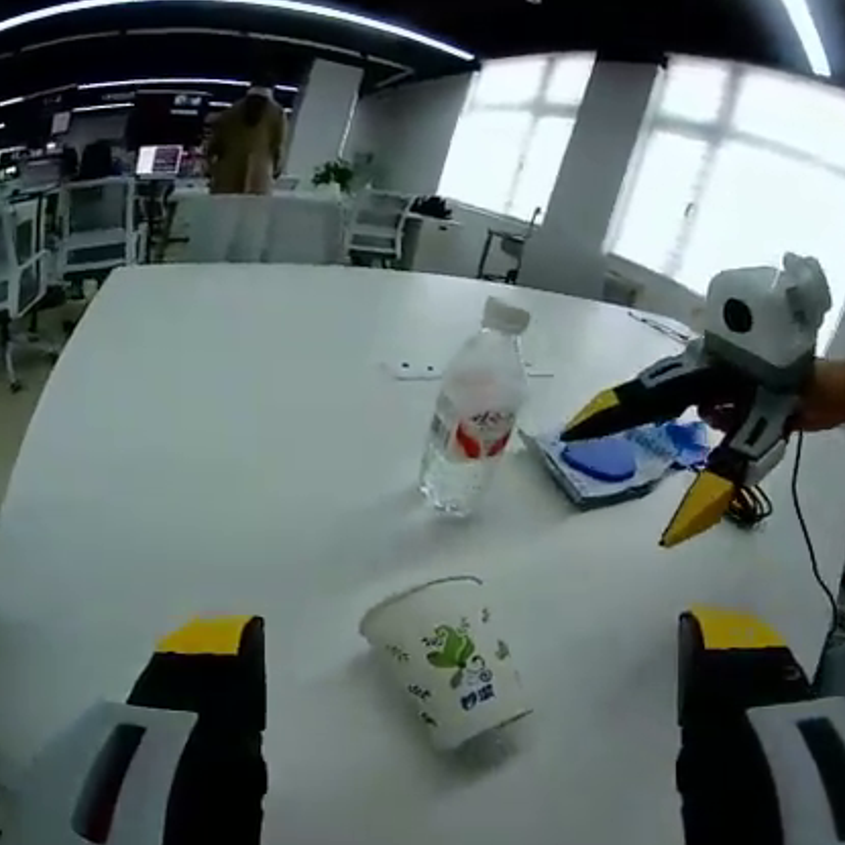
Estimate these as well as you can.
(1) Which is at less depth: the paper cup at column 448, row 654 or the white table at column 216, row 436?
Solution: That's the paper cup.
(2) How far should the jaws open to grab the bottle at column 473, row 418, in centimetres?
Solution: I'd put it at 6.0cm.
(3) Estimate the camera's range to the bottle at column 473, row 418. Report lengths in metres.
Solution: About 0.296m.
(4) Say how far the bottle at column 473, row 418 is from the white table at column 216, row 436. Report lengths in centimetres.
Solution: I get 23.7cm.
